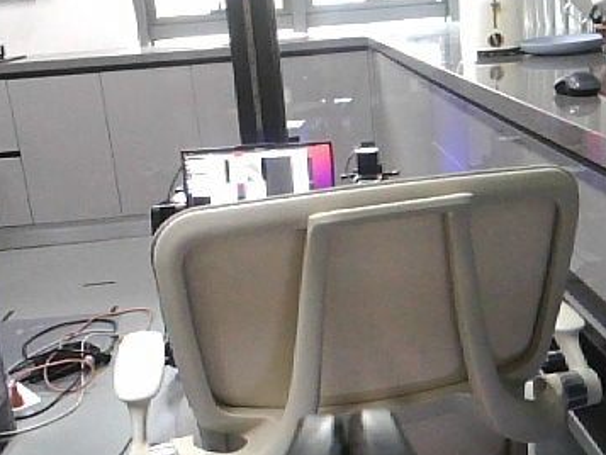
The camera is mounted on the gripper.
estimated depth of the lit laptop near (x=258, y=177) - 2.05 m.
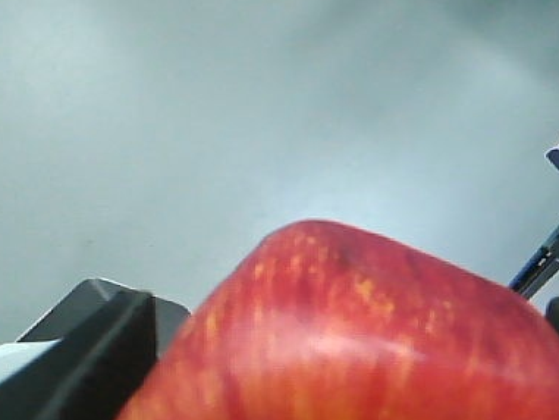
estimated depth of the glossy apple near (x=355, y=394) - 0.08 m.
